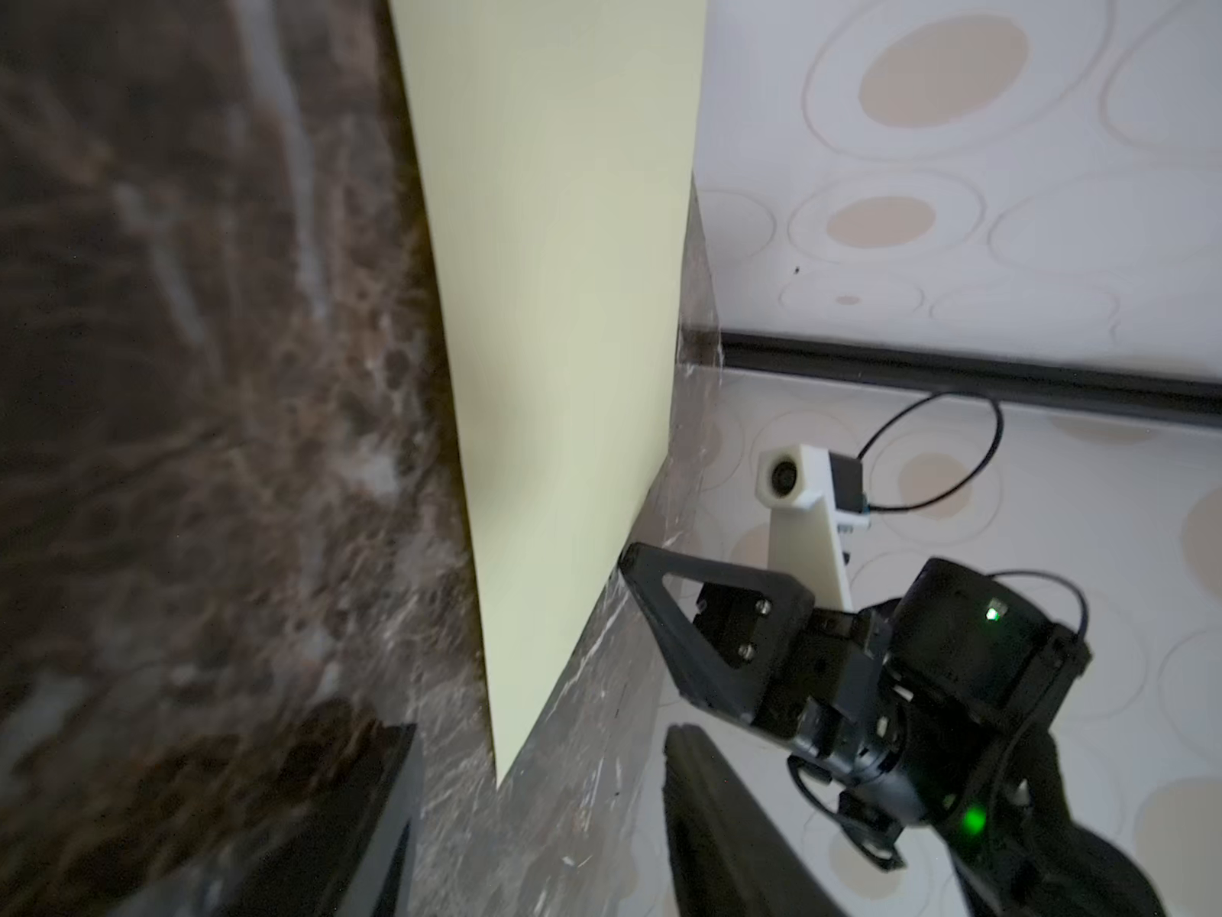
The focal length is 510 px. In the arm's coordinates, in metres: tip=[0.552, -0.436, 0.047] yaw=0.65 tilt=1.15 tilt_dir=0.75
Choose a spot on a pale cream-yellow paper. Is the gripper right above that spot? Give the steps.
Pale cream-yellow paper: at (554, 90)
Going straight down, the gripper lands at: (426, 702)
Offset right in the picture ~ 0.053 m
Offset up in the picture ~ 0.109 m
Picture right, in the arm's axes = (cos(yaw), sin(yaw)) = (cos(0.65), sin(0.65)) = (0.796, 0.605)
Picture up, in the arm's axes = (-sin(yaw), cos(yaw)) = (-0.605, 0.796)
Move = offset right * picture right + offset up * picture up = 0.053 * (0.796, 0.605) + 0.109 * (-0.605, 0.796) = (-0.024, 0.119) m
New position = tip + move = (0.552, -0.436) + (-0.024, 0.119) = (0.528, -0.317) m
Distance to move = sqrt((-0.024)**2 + 0.119**2) = 0.121 m
Lined up (within 0.02 m)? 0.121 >= 0.02, so no
